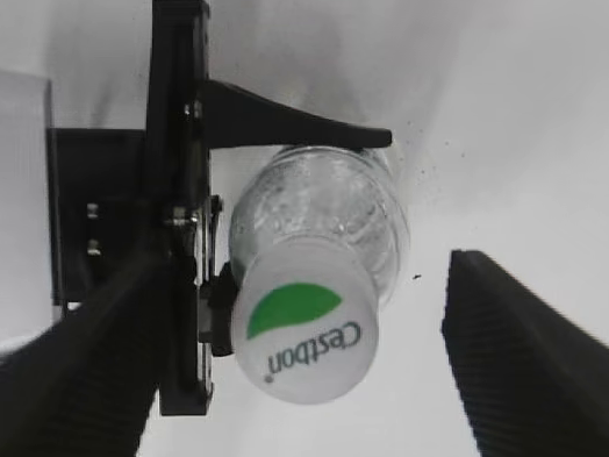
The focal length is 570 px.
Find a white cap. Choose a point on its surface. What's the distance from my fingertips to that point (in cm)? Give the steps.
Where the fingertips would meet: at (307, 295), depth ≈ 12.1 cm
White cap: at (303, 330), depth ≈ 12.0 cm
Ahead = object depth − fingertip depth = 12.0 − 12.1 = -0.1 cm
Right of the fingertips ≈ -0.1 cm
Down from the fingertips ≈ 0.7 cm
Straight-line distance = √(ahead² + right² + down²) = √((-0.1)² + (-0.1)² + 0.7²) = 0.7 cm
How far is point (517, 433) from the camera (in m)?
0.086
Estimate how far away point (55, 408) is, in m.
0.072
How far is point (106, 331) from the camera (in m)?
0.089
